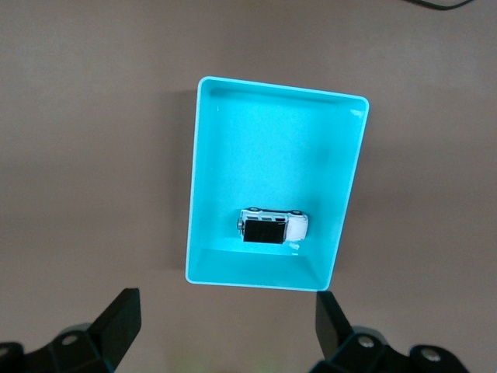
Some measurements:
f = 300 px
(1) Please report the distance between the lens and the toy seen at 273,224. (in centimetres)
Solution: 50.0 centimetres
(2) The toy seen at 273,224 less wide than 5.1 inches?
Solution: yes
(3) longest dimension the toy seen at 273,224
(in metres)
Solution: 0.118 metres
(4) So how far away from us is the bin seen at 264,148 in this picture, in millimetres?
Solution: 491 millimetres
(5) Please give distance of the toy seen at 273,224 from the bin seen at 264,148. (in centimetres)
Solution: 12.8 centimetres
